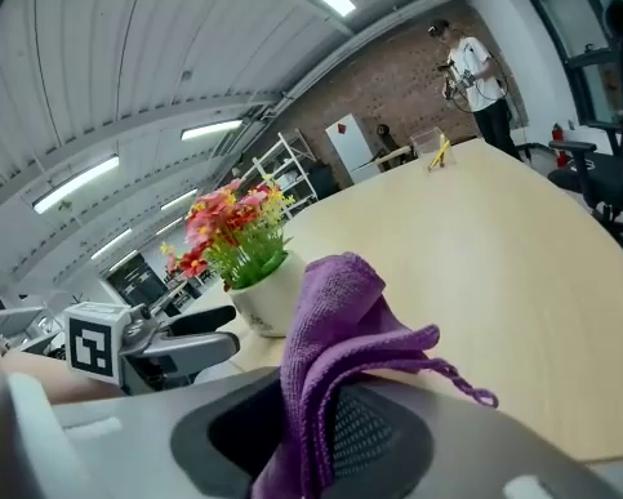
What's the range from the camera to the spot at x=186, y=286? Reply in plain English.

About 2.19 metres from the camera.

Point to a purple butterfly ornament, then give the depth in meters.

I don't see a purple butterfly ornament.

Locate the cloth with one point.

x=329, y=332

